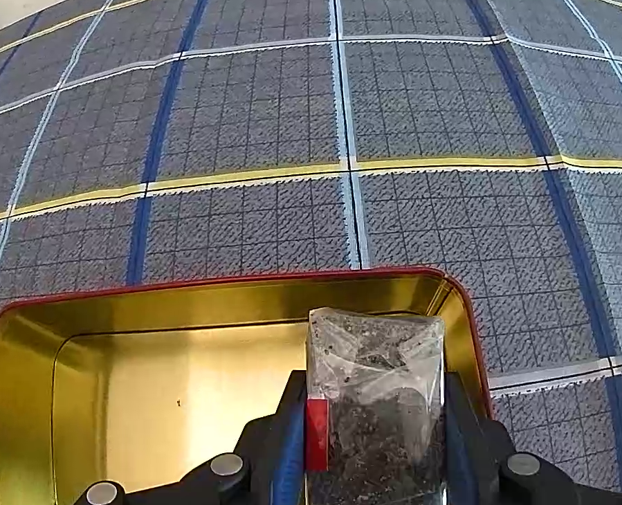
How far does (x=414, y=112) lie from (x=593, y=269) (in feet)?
0.403

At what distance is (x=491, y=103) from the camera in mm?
217

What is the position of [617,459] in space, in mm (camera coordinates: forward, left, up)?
(128, -125, -87)

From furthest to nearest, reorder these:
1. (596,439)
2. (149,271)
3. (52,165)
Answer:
(52,165), (149,271), (596,439)

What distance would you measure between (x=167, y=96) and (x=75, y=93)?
0.277 feet

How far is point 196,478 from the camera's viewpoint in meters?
0.072

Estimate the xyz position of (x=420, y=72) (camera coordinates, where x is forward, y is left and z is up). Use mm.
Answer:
(230, -61, 107)

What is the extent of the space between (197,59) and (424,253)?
0.192m

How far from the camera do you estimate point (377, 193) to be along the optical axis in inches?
7.63

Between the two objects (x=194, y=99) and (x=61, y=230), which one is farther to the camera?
(x=194, y=99)

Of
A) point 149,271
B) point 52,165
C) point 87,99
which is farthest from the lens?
point 87,99

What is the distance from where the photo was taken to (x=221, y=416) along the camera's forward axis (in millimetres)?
156

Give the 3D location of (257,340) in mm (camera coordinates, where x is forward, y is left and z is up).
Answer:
(167, 22, -35)

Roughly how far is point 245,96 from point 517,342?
0.624 feet

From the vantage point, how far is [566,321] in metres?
0.159

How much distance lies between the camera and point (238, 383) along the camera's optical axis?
0.528ft

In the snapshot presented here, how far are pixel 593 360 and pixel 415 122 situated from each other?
0.483ft

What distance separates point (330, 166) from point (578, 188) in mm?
128

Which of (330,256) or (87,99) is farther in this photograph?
(87,99)

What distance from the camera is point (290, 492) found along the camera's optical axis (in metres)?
0.079

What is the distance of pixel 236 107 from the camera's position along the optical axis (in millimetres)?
227

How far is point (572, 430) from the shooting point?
0.455 feet

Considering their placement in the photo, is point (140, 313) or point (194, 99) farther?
point (194, 99)
